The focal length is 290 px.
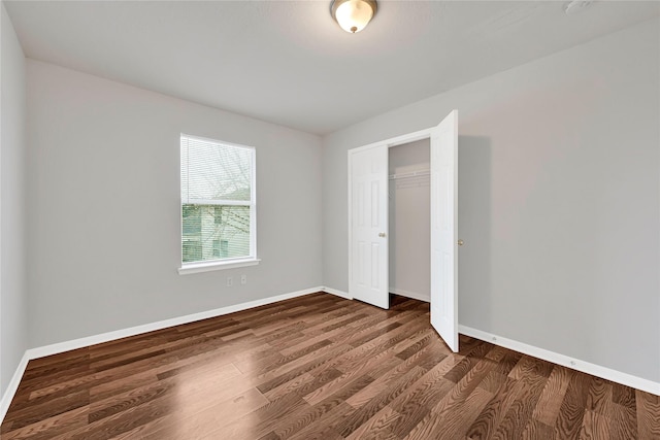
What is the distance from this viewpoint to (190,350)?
103 inches

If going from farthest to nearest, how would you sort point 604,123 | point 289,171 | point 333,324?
point 289,171
point 333,324
point 604,123

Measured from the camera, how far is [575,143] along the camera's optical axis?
7.60 feet

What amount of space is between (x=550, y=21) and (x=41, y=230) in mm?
4365

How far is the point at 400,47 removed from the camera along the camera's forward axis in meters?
2.32

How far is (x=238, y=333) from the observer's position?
3012mm

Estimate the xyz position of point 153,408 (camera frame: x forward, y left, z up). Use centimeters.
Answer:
(181, 112, -120)

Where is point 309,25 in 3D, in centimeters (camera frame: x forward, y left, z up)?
(203, 14, 139)

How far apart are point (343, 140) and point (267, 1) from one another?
2.65m

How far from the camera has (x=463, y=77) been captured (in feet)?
9.25

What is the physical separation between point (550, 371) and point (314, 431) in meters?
1.94

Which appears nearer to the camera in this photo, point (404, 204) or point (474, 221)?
point (474, 221)

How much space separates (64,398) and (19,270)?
104 cm

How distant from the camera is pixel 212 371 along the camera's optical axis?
2266 mm

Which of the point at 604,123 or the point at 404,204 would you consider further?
the point at 404,204

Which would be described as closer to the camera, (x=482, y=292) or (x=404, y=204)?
(x=482, y=292)

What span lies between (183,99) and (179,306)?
237 centimetres

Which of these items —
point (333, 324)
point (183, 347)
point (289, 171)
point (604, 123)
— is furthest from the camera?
point (289, 171)

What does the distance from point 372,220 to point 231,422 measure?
281 cm

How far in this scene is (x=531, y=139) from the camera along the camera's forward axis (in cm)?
254

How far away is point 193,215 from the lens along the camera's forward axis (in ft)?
11.3

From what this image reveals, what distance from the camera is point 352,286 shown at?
4.23 m

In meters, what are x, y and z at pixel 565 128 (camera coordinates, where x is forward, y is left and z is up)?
(2.37, -1.95, 0.76)
